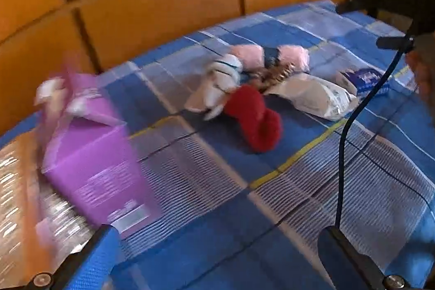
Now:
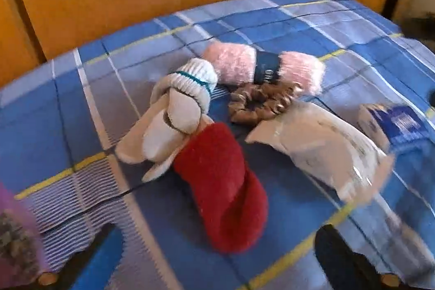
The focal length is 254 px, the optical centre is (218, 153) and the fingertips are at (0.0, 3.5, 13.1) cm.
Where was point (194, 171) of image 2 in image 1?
[236, 108]
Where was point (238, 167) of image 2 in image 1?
[261, 103]
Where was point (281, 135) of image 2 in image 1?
[284, 88]
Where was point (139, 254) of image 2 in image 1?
[207, 162]
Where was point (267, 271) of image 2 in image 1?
[288, 160]
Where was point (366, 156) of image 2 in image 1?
[339, 95]
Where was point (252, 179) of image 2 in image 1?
[270, 111]
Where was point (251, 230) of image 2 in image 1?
[274, 135]
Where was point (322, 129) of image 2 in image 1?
[308, 80]
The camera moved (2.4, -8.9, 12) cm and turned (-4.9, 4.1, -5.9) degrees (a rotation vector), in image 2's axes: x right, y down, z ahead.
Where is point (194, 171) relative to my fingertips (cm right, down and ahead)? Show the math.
In image 1: (236, 108)
Lens distortion: small
Corrected for the turn = (236, 108) rotated by (4.9, -4.1, 5.9) degrees = (224, 87)
Parallax in y = 87 - 171 = -84 px
Pixels from centre = 87 - 153 = -66 px
Depth = (focal length × move down - pixels from centre × move ahead) / parallax = (254 × (-8.9) - (-66) × 12) / (-84) = (-2260.6 - (-792)) / (-84) = -1468.6 / (-84) = 17.5 cm
Right of the camera = (x - centre x) × depth / focal length = (194 - 218) × 17.5 / 254 = -1.7 cm
Down from the camera = (y - centre y) × depth / focal length = (171 - 153) × 17.5 / 254 = 1.2 cm
From the fingertips = (right, down, depth) - fingertips = (-1.7, 1.2, 17.5) - (0.0, 3.5, 13.1) = (-1.7, -2.3, 4.4) cm
If I closed now, would that point be between the fingertips? no
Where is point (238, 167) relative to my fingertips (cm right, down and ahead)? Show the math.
In image 1: (261, 103)
Lens distortion: small
Corrected for the turn = (261, 103) rotated by (4.9, -4.1, 5.9) degrees = (249, 85)
Parallax in y = 85 - 167 = -82 px
Pixels from centre = 85 - 153 = -68 px
Depth = (focal length × move down - pixels from centre × move ahead) / parallax = (254 × (-8.9) - (-68) × 12) / (-82) = (-2260.6 - (-816)) / (-82) = -1444.6 / (-82) = 17.6 cm
Right of the camera = (x - centre x) × depth / focal length = (238 - 218) × 17.6 / 254 = 1.4 cm
Down from the camera = (y - centre y) × depth / focal length = (167 - 153) × 17.6 / 254 = 1.0 cm
From the fingertips = (right, down, depth) - fingertips = (1.4, 1.0, 17.6) - (0.0, 3.5, 13.1) = (1.4, -2.5, 4.5) cm
If I closed now, would that point be between the fingertips? no
